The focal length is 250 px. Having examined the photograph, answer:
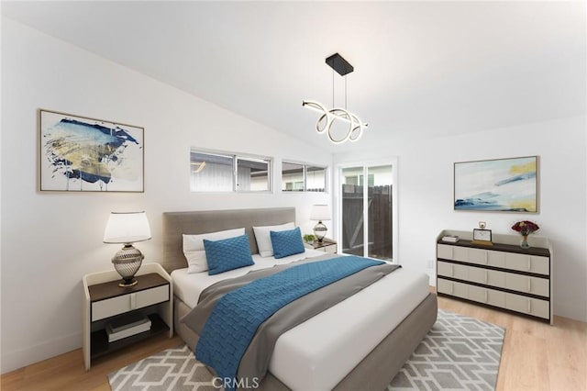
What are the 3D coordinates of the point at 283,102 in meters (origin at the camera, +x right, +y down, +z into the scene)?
(-0.12, -1.17, 3.19)

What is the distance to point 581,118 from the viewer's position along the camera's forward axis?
2807 millimetres

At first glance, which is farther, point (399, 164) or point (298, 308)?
point (399, 164)

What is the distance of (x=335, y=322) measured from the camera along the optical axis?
164 centimetres

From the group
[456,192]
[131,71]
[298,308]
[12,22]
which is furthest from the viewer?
[456,192]

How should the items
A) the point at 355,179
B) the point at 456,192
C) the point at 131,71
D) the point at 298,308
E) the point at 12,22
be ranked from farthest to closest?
the point at 355,179, the point at 456,192, the point at 131,71, the point at 12,22, the point at 298,308

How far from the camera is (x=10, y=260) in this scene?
2.07m

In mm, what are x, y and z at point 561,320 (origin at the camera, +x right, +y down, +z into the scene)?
(2984, 1392, 2824)

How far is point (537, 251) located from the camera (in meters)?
2.87

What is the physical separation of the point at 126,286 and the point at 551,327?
4.32 m

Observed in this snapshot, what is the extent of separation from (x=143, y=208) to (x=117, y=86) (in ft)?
4.18

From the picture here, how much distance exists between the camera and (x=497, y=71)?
7.35 ft

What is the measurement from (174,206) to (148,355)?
151 cm

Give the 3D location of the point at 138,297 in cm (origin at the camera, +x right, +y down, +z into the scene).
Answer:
(-139, 92, 229)

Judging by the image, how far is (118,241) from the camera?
227cm

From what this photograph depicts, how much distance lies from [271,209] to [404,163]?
2.31 meters

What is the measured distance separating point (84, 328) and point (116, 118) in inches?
76.6

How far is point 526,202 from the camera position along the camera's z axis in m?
3.12

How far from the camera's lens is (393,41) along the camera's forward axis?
200 centimetres

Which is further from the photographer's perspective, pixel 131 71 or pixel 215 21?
pixel 131 71

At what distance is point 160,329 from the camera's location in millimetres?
2467

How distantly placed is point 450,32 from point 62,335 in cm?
409
